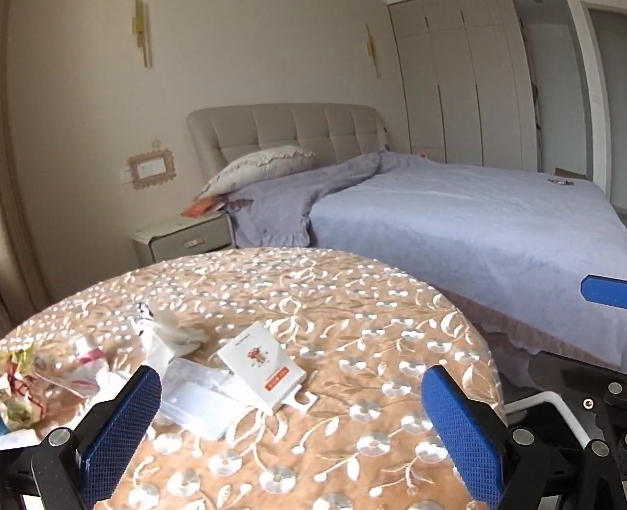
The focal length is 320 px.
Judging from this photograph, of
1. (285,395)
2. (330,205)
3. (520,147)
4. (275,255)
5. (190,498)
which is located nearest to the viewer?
(190,498)

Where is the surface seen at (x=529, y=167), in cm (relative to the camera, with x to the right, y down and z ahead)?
(216.4, -91.6, 261.0)

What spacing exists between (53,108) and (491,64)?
3636 millimetres

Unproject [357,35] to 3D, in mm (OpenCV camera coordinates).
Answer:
(482, -2208, 2658)

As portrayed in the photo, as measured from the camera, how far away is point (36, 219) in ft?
3.926

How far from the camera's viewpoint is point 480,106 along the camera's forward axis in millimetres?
2757

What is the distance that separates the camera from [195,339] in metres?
0.330

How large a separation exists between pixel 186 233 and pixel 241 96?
1085 mm

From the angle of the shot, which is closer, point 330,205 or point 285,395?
point 285,395

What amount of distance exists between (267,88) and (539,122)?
9.292ft

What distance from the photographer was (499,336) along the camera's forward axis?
81.2 cm

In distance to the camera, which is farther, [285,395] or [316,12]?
[316,12]

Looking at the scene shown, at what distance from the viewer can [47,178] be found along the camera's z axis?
1.211m

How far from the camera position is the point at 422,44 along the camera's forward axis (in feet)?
9.580

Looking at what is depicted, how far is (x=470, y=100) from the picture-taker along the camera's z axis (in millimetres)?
2816

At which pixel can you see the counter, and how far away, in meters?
(339, 455), 0.195 meters

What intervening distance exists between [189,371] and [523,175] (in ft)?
7.095

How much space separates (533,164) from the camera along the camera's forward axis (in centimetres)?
256.3
